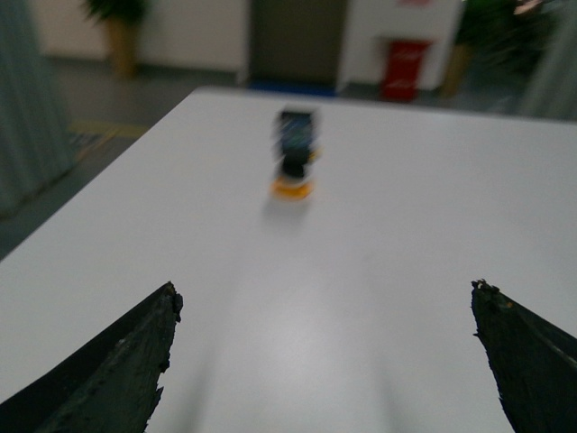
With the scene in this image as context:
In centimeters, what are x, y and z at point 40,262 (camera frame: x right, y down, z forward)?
(-18.0, 2.9, 25.9)

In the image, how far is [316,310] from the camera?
231 mm

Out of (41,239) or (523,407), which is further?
(41,239)

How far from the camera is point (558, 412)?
0.073 metres

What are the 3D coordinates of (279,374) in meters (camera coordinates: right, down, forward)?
(-0.005, 0.081, 0.191)

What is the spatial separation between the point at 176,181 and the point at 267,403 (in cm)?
25.5

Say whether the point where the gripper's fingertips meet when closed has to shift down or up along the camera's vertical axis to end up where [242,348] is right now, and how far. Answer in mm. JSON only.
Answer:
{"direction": "down", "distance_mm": 50}

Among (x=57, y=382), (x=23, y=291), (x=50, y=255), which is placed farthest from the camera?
(x=50, y=255)

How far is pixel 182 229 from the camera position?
0.300 meters

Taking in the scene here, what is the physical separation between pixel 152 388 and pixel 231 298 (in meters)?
0.150

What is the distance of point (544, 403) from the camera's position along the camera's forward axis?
76 millimetres

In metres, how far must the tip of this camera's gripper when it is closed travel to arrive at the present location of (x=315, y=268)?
0.166

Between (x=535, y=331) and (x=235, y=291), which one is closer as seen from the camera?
(x=535, y=331)

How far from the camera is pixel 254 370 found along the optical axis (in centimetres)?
19.2

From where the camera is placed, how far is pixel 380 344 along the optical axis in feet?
0.692

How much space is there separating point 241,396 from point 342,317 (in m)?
0.080

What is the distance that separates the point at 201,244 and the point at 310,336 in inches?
4.65

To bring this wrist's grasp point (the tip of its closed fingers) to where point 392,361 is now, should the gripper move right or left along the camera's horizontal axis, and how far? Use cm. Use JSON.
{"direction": "right", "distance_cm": 5.0}

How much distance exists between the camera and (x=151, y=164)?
40.3cm

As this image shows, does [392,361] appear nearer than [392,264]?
Yes

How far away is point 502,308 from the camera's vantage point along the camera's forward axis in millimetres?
87

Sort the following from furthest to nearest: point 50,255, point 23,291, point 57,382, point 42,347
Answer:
point 50,255 → point 23,291 → point 42,347 → point 57,382

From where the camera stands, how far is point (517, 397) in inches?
3.29

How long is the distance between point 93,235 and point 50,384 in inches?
9.96

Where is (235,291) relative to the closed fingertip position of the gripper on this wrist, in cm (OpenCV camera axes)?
(-4.4, 2.5, 14.0)

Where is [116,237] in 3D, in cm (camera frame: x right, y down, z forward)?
(-13.7, 1.3, 28.7)

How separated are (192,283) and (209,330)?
44 millimetres
